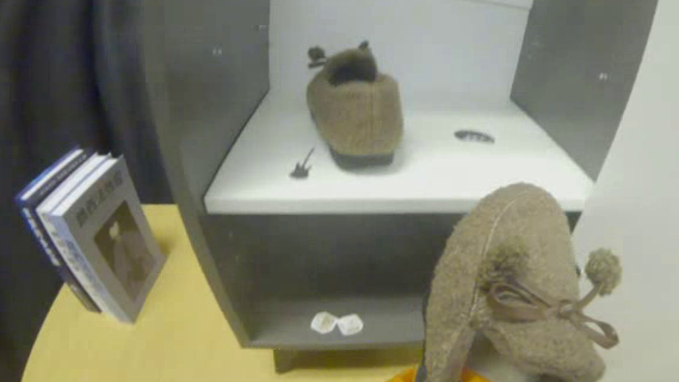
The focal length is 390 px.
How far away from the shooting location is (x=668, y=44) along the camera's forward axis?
0.191m

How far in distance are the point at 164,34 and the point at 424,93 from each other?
37.1 centimetres

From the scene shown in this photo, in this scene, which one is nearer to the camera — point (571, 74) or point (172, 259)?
point (571, 74)

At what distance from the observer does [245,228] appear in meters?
0.398

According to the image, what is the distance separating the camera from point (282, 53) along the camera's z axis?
0.488m

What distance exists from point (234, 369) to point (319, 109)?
405mm

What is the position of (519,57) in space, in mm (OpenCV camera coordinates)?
(235, -219, 472)

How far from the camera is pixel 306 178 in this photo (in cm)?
29.7

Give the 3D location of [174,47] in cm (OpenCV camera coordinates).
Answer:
(-10.7, -10.0, 21.1)

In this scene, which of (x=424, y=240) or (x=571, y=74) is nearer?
(x=571, y=74)

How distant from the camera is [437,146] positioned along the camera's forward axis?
345 mm

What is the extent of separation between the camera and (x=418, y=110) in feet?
1.403

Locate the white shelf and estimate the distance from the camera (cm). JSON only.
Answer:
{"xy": [408, 188], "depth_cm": 28.7}

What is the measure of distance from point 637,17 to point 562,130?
171mm

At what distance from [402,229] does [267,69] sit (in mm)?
312

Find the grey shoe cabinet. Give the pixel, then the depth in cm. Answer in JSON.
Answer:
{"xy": [205, 16], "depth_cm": 24.6}

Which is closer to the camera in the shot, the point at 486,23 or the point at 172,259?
the point at 486,23

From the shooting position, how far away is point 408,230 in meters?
0.540

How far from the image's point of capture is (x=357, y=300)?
43.6 centimetres

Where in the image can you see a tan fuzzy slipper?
[510,290]
